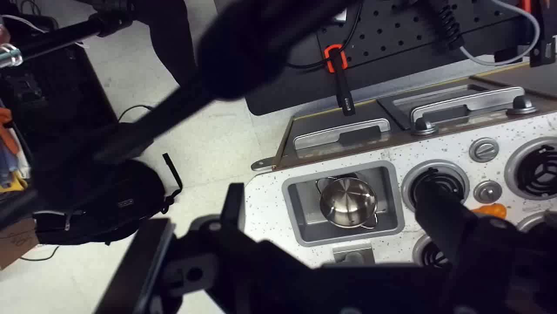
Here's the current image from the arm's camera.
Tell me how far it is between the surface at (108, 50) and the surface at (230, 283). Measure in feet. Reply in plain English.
Around 4.6 feet, point to point.
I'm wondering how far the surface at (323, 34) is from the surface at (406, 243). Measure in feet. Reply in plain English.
About 1.7 feet, straight-line.
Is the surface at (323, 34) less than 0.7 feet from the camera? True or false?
False
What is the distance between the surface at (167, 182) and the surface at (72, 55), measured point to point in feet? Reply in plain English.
Just about 2.0 feet.
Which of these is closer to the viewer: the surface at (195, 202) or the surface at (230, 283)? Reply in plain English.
The surface at (230, 283), I think.
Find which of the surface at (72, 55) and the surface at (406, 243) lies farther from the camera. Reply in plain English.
I think the surface at (72, 55).
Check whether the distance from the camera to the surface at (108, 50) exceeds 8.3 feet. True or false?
False
